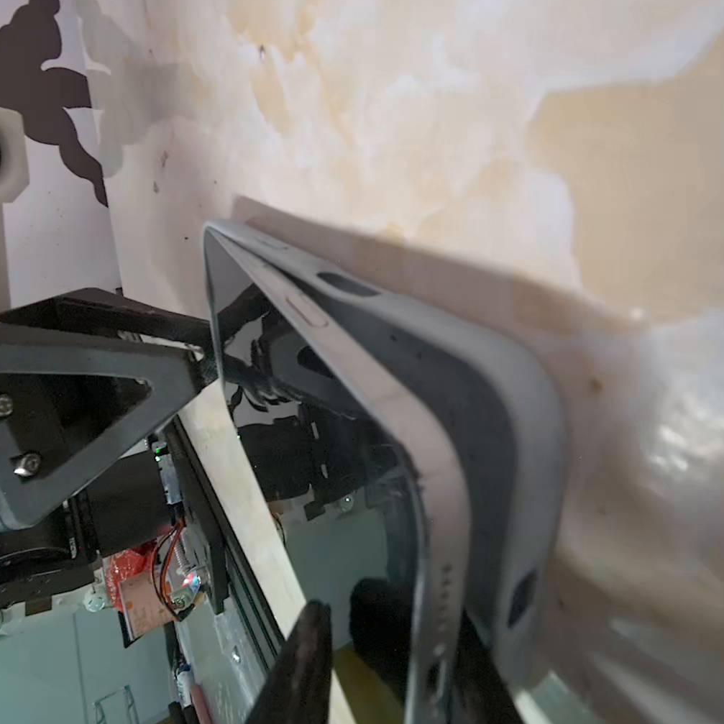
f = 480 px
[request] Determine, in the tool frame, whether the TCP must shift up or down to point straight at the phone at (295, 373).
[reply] To aim directly at the phone at (295, 373), the end effector must shift, in its own frame, up.
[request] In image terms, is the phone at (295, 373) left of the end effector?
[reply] Yes.
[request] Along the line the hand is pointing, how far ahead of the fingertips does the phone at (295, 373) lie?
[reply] The approach depth from the fingertips to the phone at (295, 373) is about 3.7 cm.
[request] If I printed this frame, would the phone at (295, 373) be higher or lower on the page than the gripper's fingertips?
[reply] In the frame, the phone at (295, 373) appears higher than the gripper's fingertips.
